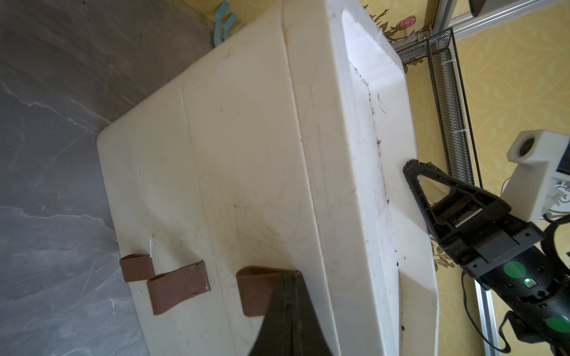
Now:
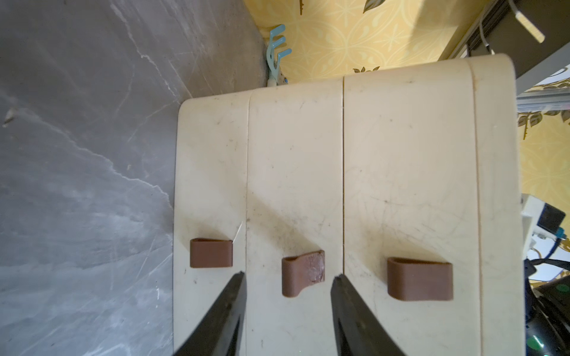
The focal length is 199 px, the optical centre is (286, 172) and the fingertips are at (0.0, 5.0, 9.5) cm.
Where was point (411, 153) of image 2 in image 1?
[243, 145]
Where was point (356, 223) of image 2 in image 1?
[217, 232]
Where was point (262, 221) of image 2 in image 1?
[161, 235]
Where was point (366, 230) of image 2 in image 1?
[226, 238]
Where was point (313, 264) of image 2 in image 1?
[191, 276]
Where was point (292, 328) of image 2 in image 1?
[199, 334]
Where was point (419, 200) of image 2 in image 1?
[261, 200]
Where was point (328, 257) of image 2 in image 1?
[208, 267]
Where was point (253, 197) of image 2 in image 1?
[151, 213]
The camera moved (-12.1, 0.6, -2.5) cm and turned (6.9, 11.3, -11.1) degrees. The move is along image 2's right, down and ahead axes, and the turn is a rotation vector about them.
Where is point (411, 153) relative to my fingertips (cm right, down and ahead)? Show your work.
Match in image 1: (243, 145)
Lens distortion: small
Without the rotation = (243, 145) rotated by (-6.9, -11.3, 11.1) degrees = (205, 156)
Shift in x = 205 - 411 = -206 px
Pixels from centre = 205 - 286 = -81 px
Depth = (focal length × move right - pixels from centre × move ahead) / shift = (199 × (-12.1) - (-81) × (-2.5)) / (-206) = (-2407.9 - 202.5) / (-206) = -2610.4 / (-206) = 12.7 cm
Right of the camera = (x - centre x) × depth / focal length = (411 - 286) × 12.7 / 199 = 8.0 cm
Down from the camera = (y - centre y) × depth / focal length = (153 - 172) × 12.7 / 199 = -1.2 cm
Offset = (right, down, depth) - fingertips = (8.0, -1.2, 12.7) - (0.0, 5.0, 9.5) = (8.0, -6.2, 3.2) cm
Between the fingers? no
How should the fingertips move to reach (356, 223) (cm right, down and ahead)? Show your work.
Match in image 1: (217, 232)
Lens distortion: small
Without the rotation = (217, 232) rotated by (-6.9, -11.3, 11.1) degrees = (150, 246)
Shift in x = 150 - 356 = -206 px
Pixels from centre = 150 - 286 = -136 px
Depth = (focal length × move right - pixels from centre × move ahead) / shift = (199 × (-12.1) - (-136) × (-2.5)) / (-206) = (-2407.9 - 340) / (-206) = -2747.9 / (-206) = 13.3 cm
Right of the camera ≈ 4.6 cm
Down from the camera ≈ 3.2 cm
Offset = (right, down, depth) - fingertips = (4.6, 3.2, 13.3) - (0.0, 5.0, 9.5) = (4.6, -1.8, 3.8) cm
Between the fingers? no
